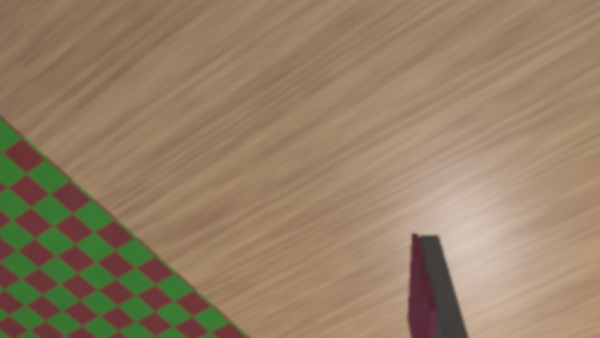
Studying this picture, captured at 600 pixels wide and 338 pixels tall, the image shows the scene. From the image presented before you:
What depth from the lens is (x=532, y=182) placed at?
1.126ft

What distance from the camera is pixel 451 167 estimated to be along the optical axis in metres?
0.342

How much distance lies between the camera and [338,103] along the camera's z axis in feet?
1.064

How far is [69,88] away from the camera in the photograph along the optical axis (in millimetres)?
332

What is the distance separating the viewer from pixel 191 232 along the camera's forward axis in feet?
1.262

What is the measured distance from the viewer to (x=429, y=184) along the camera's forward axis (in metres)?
0.349

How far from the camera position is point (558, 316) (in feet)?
1.316

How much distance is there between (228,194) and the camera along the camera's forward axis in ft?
1.199
